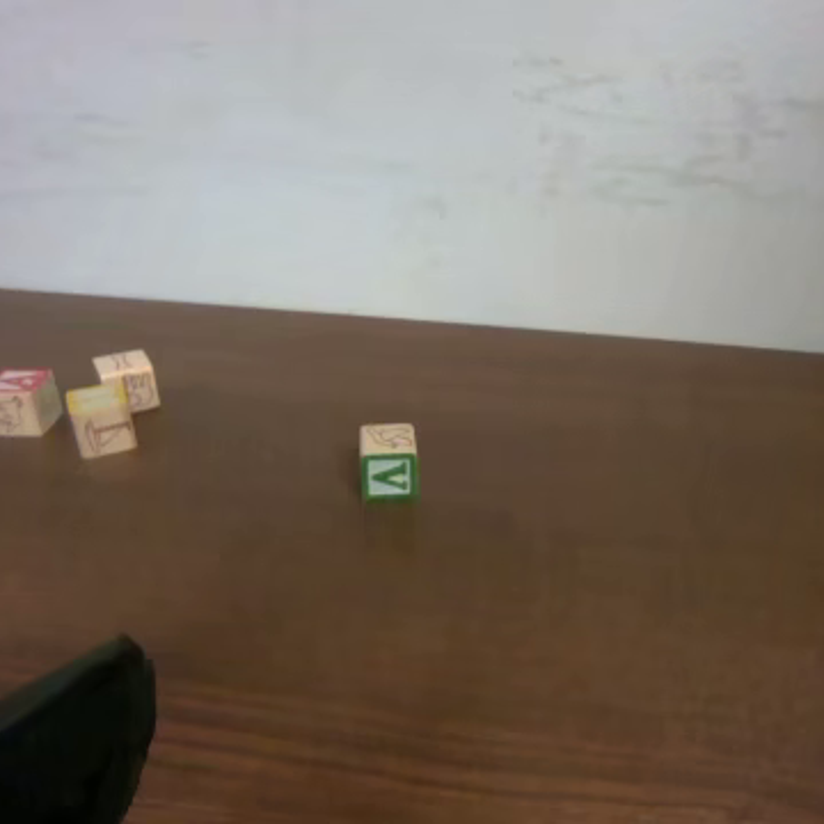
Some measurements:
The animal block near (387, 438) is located thirty-two centimetres from the end effector's fingertips.
